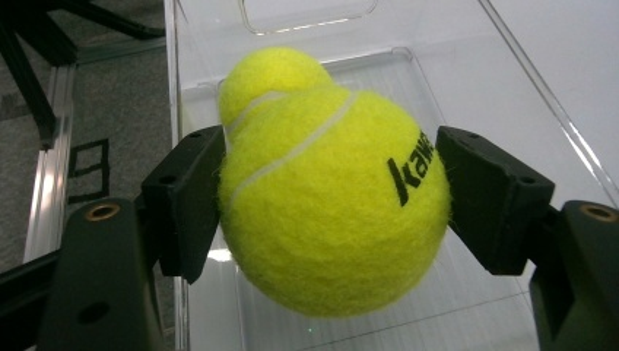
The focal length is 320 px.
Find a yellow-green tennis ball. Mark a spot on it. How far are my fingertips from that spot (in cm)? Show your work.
Where the fingertips would meet: pixel (323, 161), depth ~ 10.8 cm
Yellow-green tennis ball: pixel (333, 186), depth ~ 7.7 cm
Ahead = object depth - fingertip depth = 7.7 - 10.8 = -3.1 cm
Right of the fingertips ~ 0.1 cm
Down from the fingertips ~ 0.7 cm
Straight-line distance = sqrt(ahead**2 + right**2 + down**2) = sqrt((-3.1)**2 + 0.1**2 + 0.7**2) = 3.2 cm
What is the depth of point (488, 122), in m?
0.213
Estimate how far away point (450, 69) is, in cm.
23.4
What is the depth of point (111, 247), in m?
0.063
